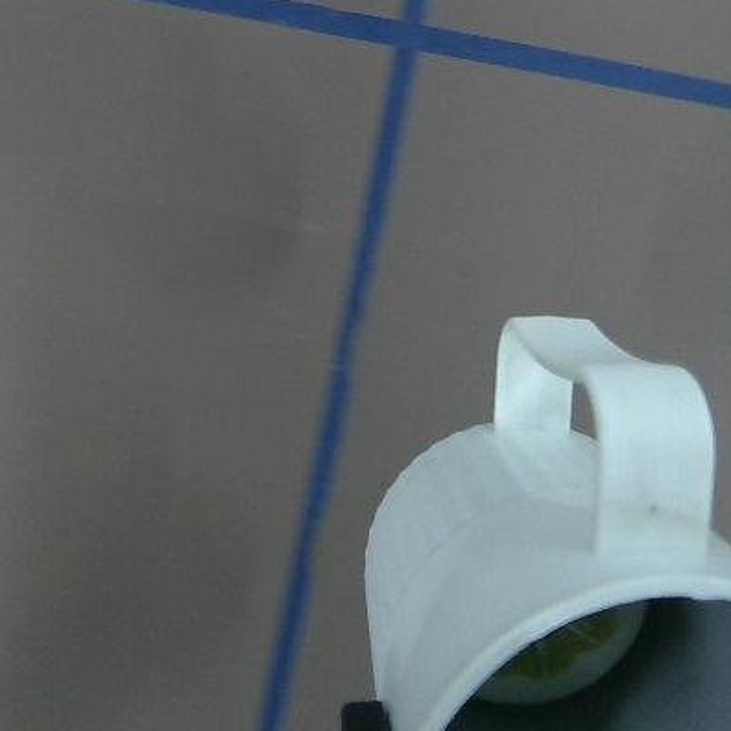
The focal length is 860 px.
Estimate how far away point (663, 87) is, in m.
0.353
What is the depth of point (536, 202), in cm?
35.4
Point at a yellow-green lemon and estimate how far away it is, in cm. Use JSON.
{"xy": [565, 665], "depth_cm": 19.8}
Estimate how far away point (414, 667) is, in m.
0.140
